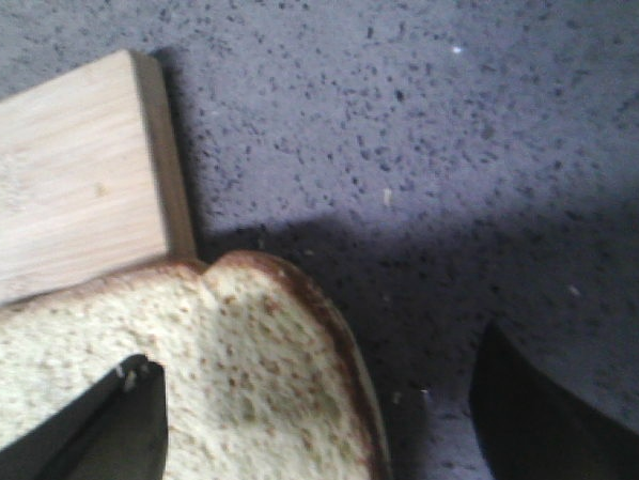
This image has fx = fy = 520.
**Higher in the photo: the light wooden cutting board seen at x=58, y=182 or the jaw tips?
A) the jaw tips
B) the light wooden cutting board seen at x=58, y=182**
B

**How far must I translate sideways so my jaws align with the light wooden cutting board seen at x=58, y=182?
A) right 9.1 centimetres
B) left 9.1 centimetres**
B

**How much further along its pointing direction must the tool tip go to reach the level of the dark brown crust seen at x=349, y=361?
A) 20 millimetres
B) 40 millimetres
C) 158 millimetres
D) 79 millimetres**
A

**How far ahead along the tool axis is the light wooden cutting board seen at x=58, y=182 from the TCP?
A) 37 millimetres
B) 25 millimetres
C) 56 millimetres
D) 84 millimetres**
D

